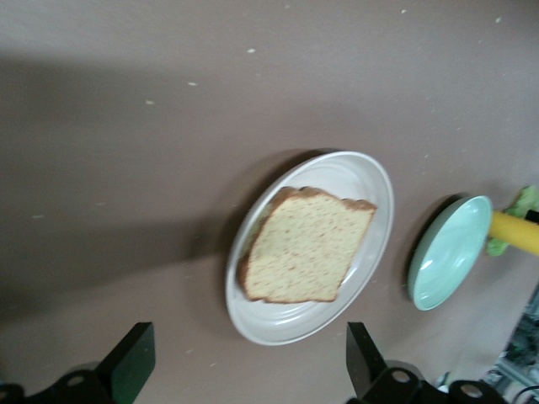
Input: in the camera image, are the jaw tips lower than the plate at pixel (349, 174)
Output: yes
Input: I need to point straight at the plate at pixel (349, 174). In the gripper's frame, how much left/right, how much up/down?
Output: 85 mm to the right, 79 mm up
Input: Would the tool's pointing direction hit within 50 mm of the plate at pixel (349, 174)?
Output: no
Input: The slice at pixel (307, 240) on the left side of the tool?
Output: no
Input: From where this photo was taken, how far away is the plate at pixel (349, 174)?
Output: 317 mm
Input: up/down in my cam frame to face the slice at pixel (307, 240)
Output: up
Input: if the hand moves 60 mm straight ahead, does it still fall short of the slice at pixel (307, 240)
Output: yes
